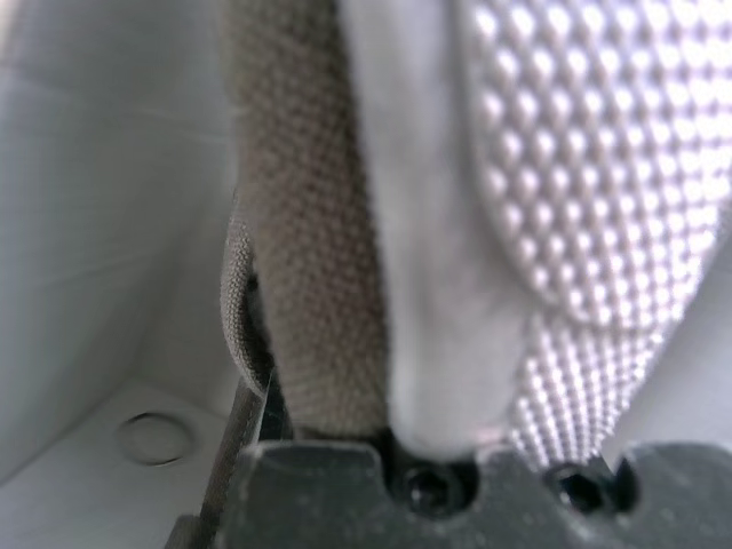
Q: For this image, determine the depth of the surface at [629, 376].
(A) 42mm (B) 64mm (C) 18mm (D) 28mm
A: B
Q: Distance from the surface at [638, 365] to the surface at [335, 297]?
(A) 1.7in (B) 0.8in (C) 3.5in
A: A
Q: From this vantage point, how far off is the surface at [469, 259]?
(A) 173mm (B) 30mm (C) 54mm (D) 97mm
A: C
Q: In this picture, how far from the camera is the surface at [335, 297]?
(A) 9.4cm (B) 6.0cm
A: B
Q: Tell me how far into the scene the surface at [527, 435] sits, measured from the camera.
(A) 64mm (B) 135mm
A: A
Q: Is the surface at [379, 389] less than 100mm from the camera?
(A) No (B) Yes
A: B
